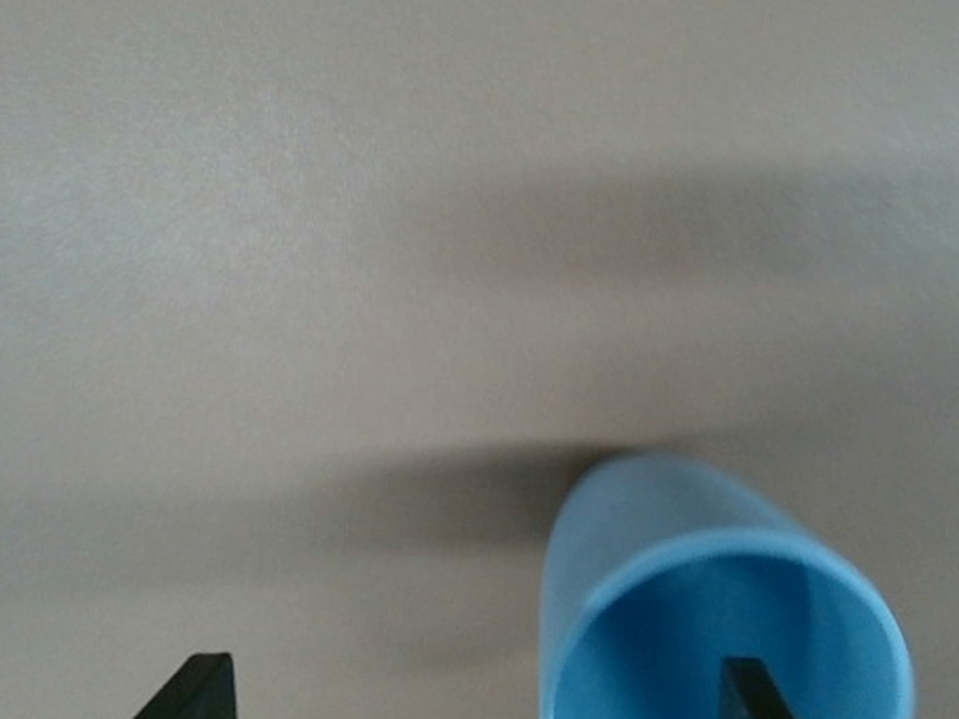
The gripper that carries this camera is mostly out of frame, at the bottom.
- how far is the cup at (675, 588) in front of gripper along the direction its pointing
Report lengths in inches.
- about 4.0 inches
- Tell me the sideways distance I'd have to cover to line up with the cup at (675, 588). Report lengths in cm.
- 5.8 centimetres to the right
